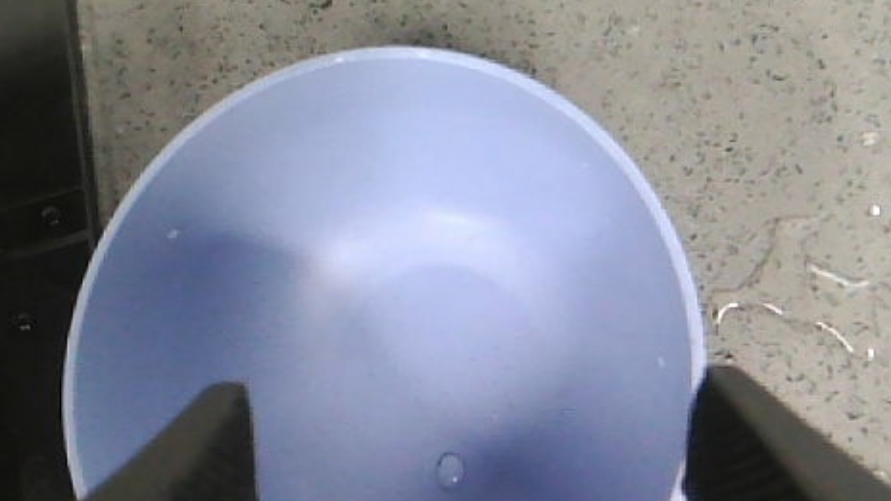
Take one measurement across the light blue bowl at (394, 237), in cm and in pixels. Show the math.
Actual size: about 14.8 cm
Opposite edges: (68, 357), (703, 357)
Size in pixels = 703 - 68 = 635 px
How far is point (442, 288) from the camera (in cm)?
28.1
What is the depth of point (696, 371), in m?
0.200
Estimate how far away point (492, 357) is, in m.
0.273
